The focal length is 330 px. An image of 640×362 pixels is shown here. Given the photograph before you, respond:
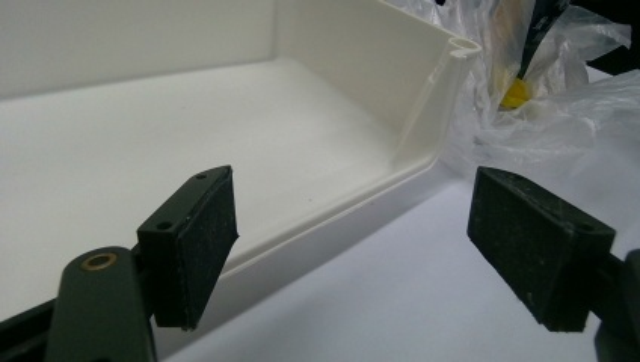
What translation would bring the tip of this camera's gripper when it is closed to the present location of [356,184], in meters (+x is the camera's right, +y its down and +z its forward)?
(0.013, 0.000, 0.092)

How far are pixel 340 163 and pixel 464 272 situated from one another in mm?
97

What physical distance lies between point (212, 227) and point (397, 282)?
0.109 meters

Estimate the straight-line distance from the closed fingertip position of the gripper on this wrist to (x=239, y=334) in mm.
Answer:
76

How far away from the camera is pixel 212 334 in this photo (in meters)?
0.130

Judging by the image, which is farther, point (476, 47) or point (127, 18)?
point (127, 18)

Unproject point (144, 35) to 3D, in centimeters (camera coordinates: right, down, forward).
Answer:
(-12.9, -10.7, 23.8)

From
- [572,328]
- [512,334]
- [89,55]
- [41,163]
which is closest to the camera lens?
[572,328]

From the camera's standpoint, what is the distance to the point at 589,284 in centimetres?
6.8

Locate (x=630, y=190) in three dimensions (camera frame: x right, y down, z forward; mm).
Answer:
(233, 7, 245)

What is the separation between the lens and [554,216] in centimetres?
7.1

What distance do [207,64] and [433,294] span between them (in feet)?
0.812

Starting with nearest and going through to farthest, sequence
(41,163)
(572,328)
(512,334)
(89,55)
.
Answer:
(572,328) → (512,334) → (41,163) → (89,55)

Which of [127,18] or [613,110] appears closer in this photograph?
[613,110]

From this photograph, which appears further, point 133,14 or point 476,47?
point 133,14

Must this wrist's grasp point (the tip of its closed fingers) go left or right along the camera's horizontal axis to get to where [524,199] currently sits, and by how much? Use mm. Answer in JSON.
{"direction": "right", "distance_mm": 39}

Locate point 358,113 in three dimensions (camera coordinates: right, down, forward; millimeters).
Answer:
(31, -54, 262)

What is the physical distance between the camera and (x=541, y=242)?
73 mm

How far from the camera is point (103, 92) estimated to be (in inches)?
9.01

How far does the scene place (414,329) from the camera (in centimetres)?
14.5

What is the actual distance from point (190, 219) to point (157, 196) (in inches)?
4.54

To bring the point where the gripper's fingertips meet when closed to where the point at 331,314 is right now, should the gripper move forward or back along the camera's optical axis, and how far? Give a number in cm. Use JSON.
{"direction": "forward", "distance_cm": 3.2}

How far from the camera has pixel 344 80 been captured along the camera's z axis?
27.3 cm

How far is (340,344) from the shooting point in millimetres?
135

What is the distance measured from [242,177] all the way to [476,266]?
139 millimetres

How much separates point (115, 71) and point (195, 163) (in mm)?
112

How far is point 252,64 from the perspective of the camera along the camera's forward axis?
0.980 ft
